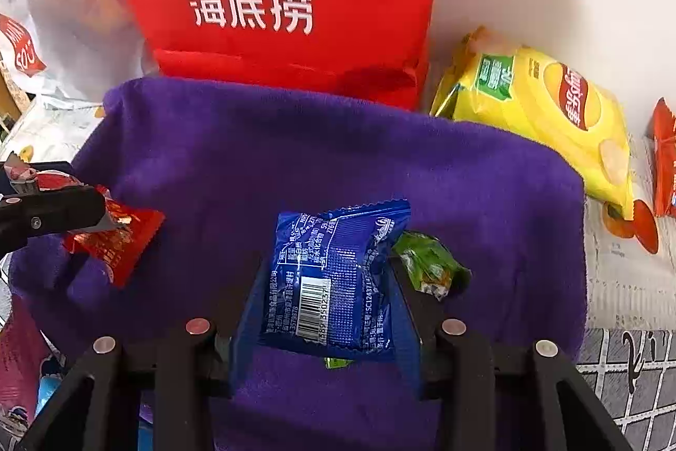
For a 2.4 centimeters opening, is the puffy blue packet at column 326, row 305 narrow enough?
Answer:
No.
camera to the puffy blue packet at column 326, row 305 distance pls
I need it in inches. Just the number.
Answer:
4.0
